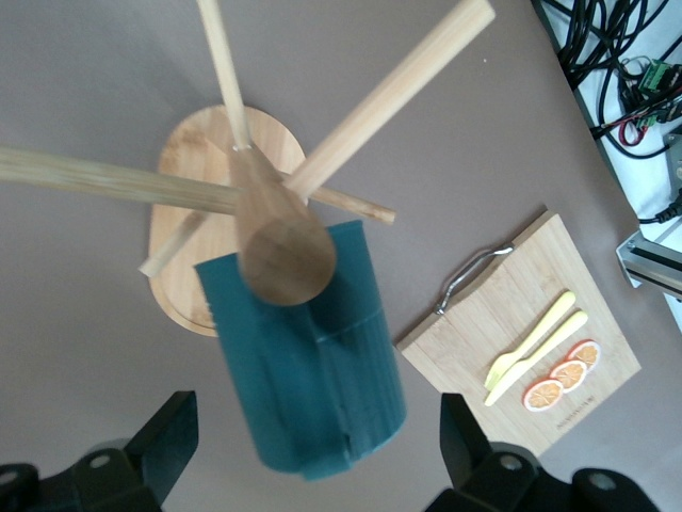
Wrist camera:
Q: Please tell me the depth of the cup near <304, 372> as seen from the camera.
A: Approximately 5.6 inches.
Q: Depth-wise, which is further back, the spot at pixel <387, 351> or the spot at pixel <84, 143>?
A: The spot at pixel <84, 143>.
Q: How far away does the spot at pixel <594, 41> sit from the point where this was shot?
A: Approximately 16.7 inches.
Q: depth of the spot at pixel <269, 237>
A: Approximately 3.9 inches.
